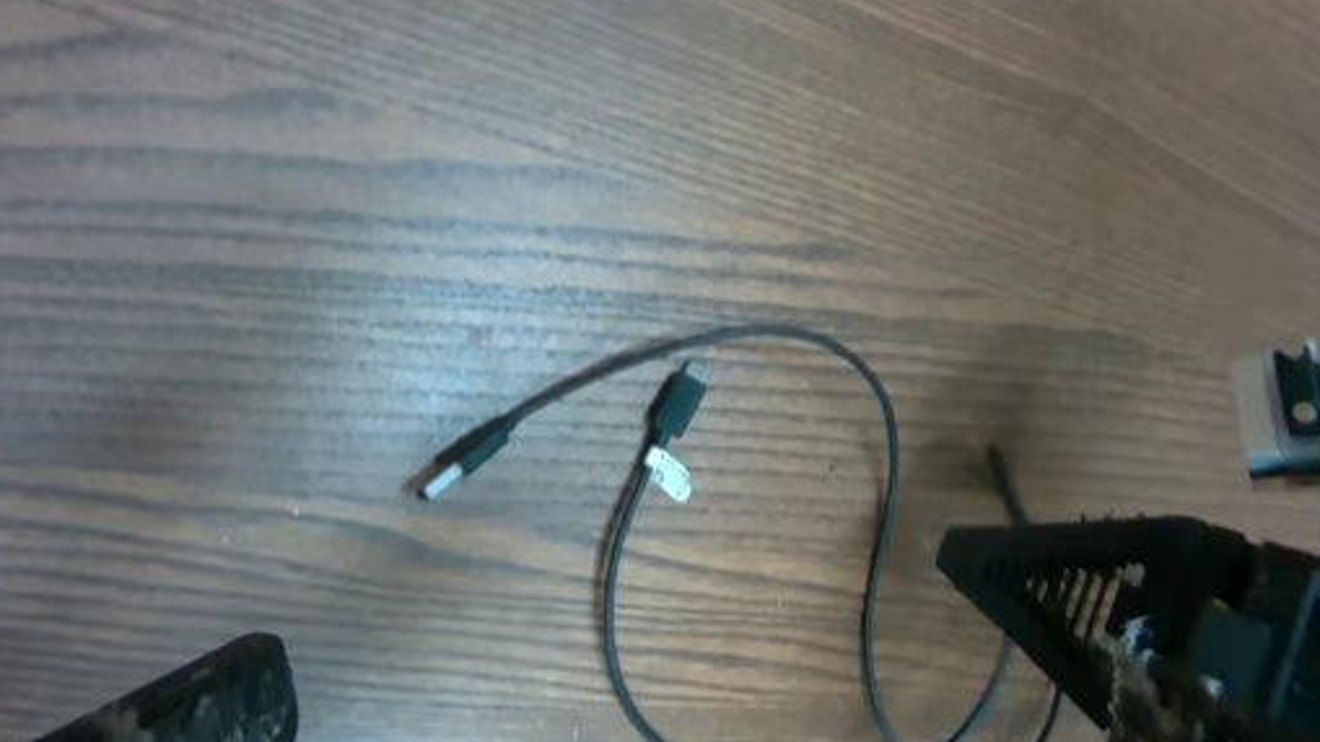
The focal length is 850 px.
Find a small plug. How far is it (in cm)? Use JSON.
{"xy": [486, 439], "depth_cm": 26.8}
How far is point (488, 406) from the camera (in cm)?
27.1
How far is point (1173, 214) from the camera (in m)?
0.42
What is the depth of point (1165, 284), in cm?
41.3
